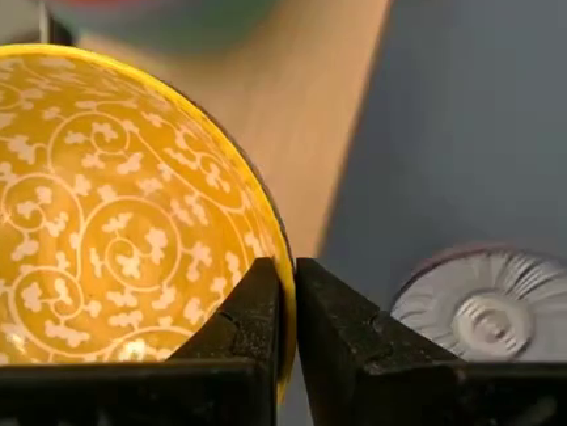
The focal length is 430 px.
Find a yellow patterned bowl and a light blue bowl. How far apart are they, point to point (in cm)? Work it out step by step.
Yellow patterned bowl: pixel (53, 220), depth ≈ 14.8 cm
Light blue bowl: pixel (195, 15), depth ≈ 18.4 cm
Difference across the image ≈ 9.9 cm
Depth difference = 18.4 - 14.8 = 3.6 cm
Distance = √(difference across the image² + depth difference²) = √(9.9² + 3.6²) = 10.5 cm
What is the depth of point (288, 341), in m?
0.093
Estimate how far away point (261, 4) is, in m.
0.204
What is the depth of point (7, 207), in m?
0.144
